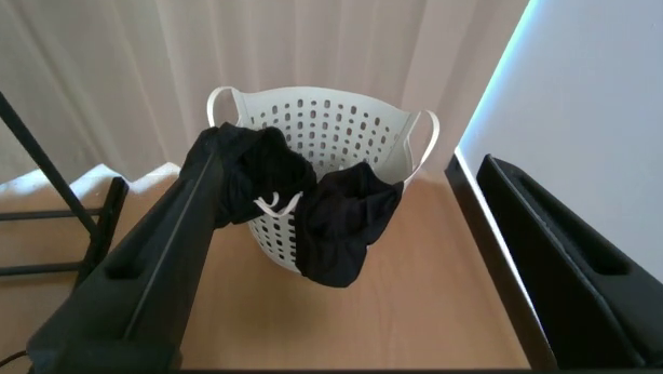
How far from the camera would you say the spot at (324, 270) is?
[A] 647 mm
[B] 1370 mm
Answer:
A
From this vantage point, how far off is the spot at (349, 321)?
[A] 286 mm
[B] 831 mm
[C] 488 mm
Answer:
B
which is deeper the spot at (378, 71) or the spot at (282, 16)
[A] the spot at (282, 16)
[B] the spot at (378, 71)
Answer:
B
How far does the camera sit from the spot at (146, 39)?
[A] 185 mm
[B] 742 mm
[C] 371 mm
[D] 93 mm
Answer:
B
Depth reading at the spot at (396, 49)?
[A] 817 mm
[B] 1441 mm
[C] 463 mm
Answer:
A
the camera and the spot at (265, 35) more than 1600 mm apart?
[A] No
[B] Yes
Answer:
A
What's the length of the vector from the spot at (324, 270) to the spot at (349, 321)?
[A] 252 mm
[B] 531 mm
Answer:
A
